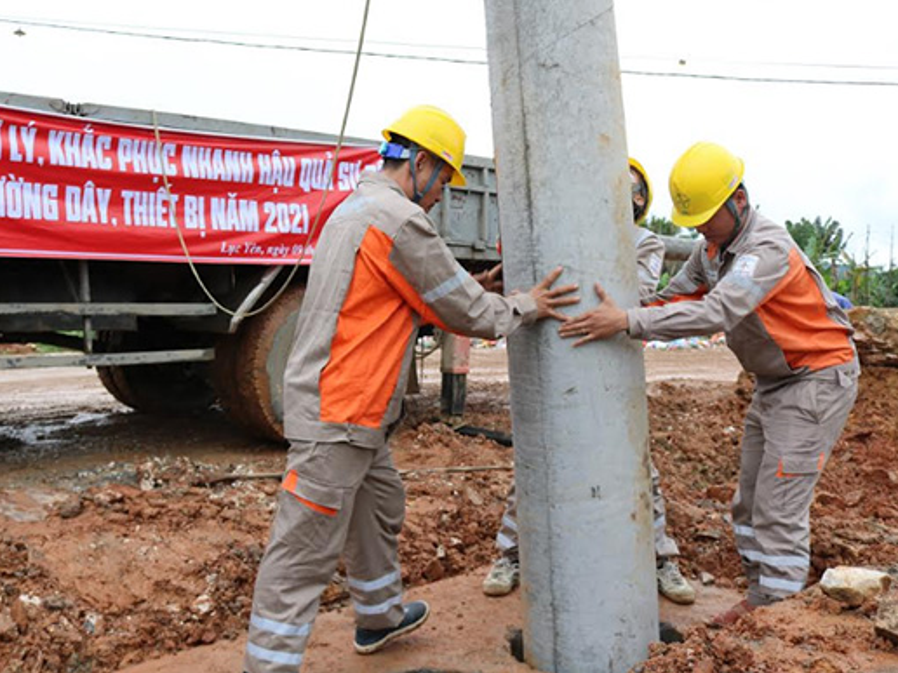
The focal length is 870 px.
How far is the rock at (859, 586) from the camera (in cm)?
287.7
